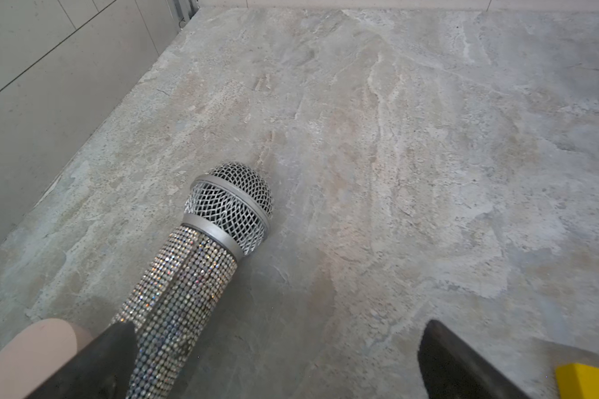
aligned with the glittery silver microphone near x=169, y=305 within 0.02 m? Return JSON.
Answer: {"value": false}
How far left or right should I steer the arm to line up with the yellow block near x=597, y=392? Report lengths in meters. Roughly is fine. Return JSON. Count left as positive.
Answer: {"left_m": -0.12}
